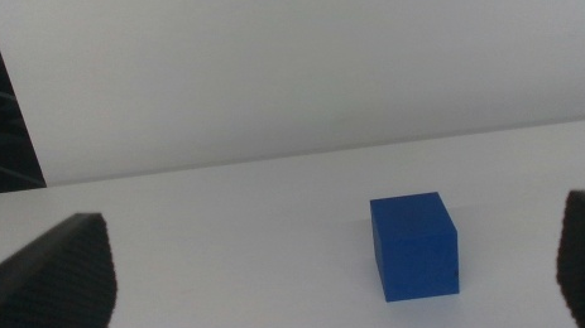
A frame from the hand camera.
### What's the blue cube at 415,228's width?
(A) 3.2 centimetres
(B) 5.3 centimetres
B

